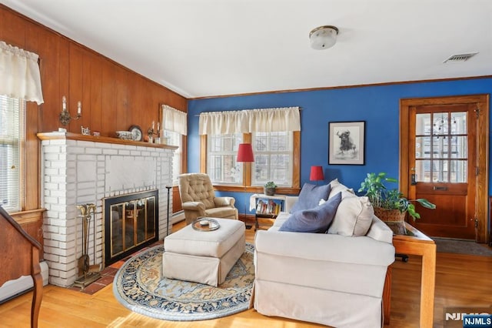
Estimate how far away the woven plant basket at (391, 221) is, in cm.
186.0
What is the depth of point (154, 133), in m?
3.833
